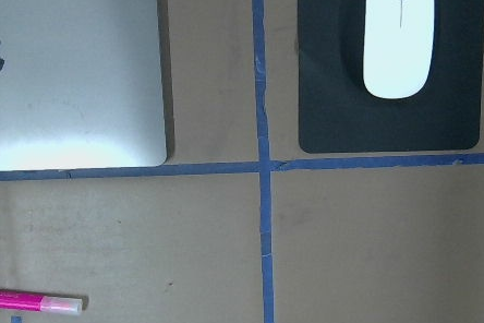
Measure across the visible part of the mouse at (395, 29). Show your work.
Physical span ≈ 5.8 cm
Endpoints: (364, 28), (433, 31)
Apparent span = √((433 − 364)² + (31 − 28)²) = 69 px
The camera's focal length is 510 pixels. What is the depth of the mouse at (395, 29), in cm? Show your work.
Depth = focal length × physical span / apparent span = 510 × 5.8 / 69 = 42.9 cm
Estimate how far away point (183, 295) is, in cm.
49.3
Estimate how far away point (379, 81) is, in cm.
44.0
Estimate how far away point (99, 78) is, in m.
0.448
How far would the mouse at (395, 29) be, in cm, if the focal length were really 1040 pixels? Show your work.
Depth = focal length × physical span / apparent span = 1040 × 5.8 / 69 = 87.4 cm
